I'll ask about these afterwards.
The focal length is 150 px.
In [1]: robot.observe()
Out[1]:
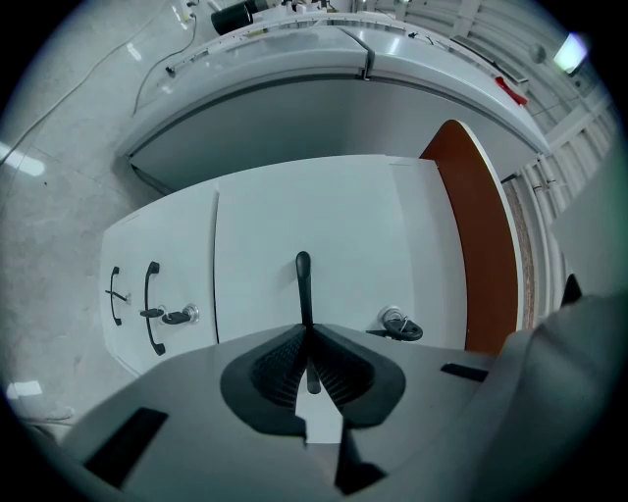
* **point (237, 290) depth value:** 0.127 m
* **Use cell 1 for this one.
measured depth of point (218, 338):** 0.118 m
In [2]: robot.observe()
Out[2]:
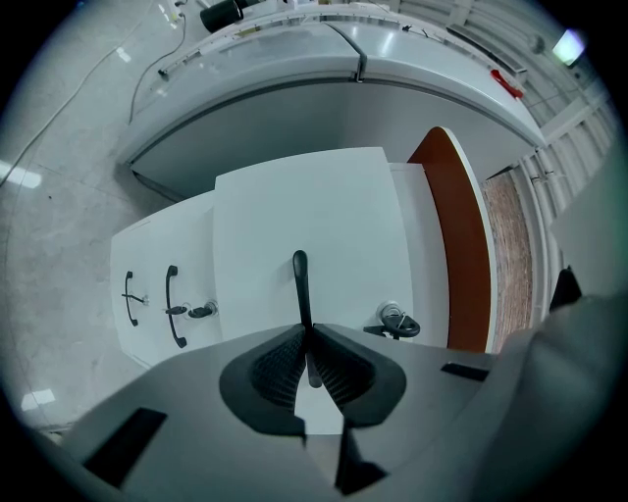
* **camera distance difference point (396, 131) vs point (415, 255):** 0.173 m
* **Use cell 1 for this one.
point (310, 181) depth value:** 0.147 m
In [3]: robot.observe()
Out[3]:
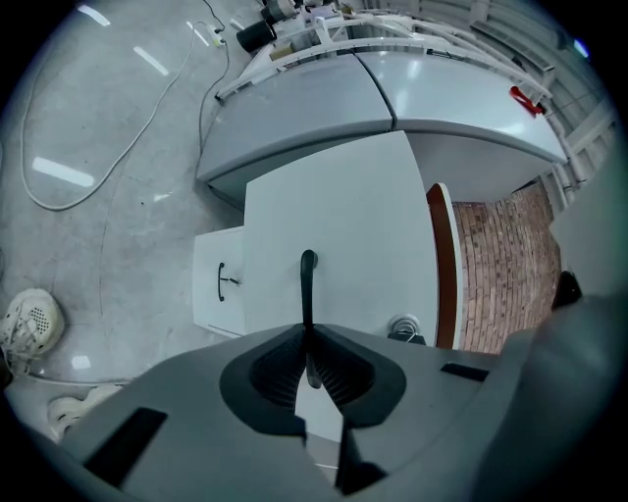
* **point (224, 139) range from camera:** 0.430 m
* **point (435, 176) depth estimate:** 0.482 m
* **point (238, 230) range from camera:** 0.428 m
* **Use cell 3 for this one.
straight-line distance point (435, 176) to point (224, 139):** 0.860 m
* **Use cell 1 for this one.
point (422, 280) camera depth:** 0.123 m
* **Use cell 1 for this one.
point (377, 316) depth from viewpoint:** 0.120 m
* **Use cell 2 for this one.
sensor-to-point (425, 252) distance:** 0.155 m
